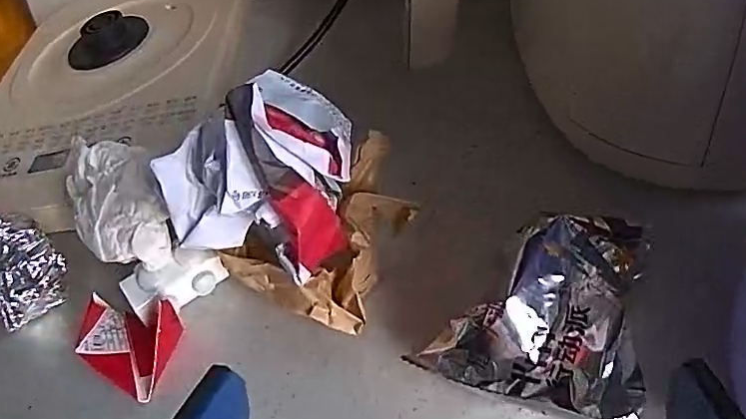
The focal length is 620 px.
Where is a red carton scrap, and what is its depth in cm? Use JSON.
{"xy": [131, 340], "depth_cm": 21.3}
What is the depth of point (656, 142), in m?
0.243
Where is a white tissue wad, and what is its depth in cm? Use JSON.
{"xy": [111, 196], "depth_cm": 21.2}
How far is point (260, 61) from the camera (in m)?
0.355
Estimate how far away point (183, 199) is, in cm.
19.0
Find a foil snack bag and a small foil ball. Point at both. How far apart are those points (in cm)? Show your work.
Foil snack bag: pixel (545, 315), depth ~ 19.2 cm
Small foil ball: pixel (23, 270), depth ~ 20.6 cm
Offset in the image plane ~ 20.6 cm
Depth offset = 20.6 - 19.2 = 1.4 cm
Total distance = sqrt(offset in the image plane**2 + depth offset**2) = sqrt(20.6**2 + 1.4**2) = 20.6 cm
